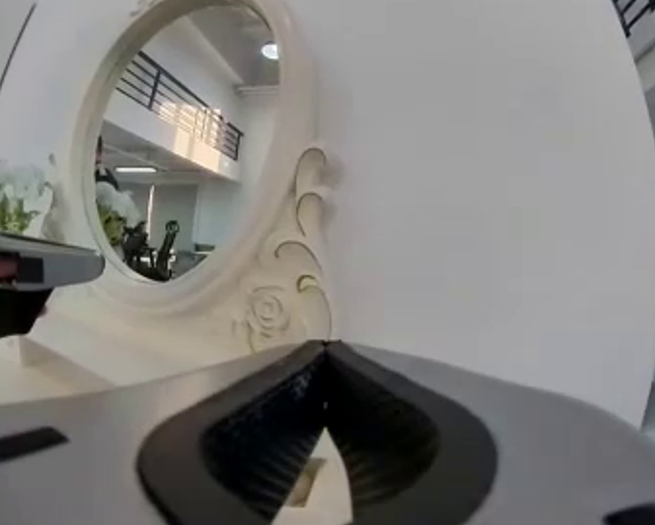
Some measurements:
### How far does the camera sit from the spot at pixel 275,192? (Unit: mm)
roughly 379 mm

### Estimate depth: the spot at pixel 127,377. (Unit: mm)
roughly 329 mm

### Let me know the depth of the spot at pixel 484,47. (Unit: mm)
roughly 371 mm

